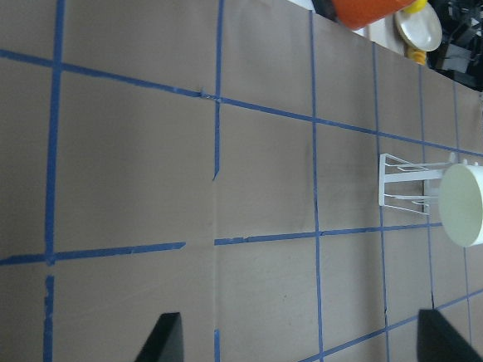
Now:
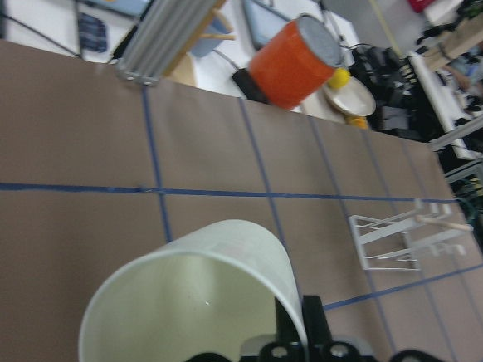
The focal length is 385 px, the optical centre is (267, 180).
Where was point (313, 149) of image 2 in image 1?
[366, 80]
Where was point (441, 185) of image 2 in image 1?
[476, 137]
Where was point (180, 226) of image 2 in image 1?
[228, 136]
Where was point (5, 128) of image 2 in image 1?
[89, 10]
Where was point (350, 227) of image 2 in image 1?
[379, 164]
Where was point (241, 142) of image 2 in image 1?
[300, 60]
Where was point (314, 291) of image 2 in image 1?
[330, 216]
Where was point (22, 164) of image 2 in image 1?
[102, 51]
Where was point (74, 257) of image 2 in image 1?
[138, 148]
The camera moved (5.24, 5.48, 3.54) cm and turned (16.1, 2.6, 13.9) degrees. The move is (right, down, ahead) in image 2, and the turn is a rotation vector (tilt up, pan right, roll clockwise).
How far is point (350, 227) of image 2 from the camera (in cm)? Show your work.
In image 1: (379, 164)
Lens distortion: small
Corrected for the turn = (379, 164) rotated by (-16.1, -2.6, -13.9) degrees = (368, 247)
Parallax in y = 247 - 227 = 20 px
Pixels from centre = 247 - 180 = 67 px
Depth = (focal length · move down - pixels from centre · move ahead) / parallax = (385 · 5.48 - 67 · 3.54) / 20 = (2109.8 - 237.18) / 20 = 1872.62 / 20 = 93.6 cm
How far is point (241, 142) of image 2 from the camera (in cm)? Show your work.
In image 1: (300, 60)
Lens distortion: small
Corrected for the turn = (300, 60) rotated by (-16.1, -2.6, -13.9) degrees = (266, 169)
Parallax in y = 169 - 142 = 27 px
Pixels from centre = 169 - 180 = -11 px
Depth = (focal length · move down - pixels from centre · move ahead) / parallax = (385 · 5.48 - (-11) · 3.54) / 27 = (2109.8 - (-38.94)) / 27 = 2148.74 / 27 = 79.6 cm
